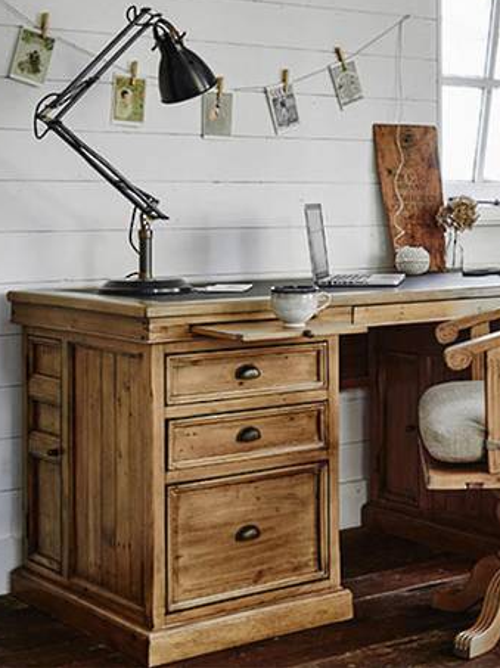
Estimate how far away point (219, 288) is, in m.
3.39
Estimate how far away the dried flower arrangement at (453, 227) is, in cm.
422.7
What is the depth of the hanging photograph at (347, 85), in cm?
412.5
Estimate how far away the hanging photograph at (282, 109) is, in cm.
398.2
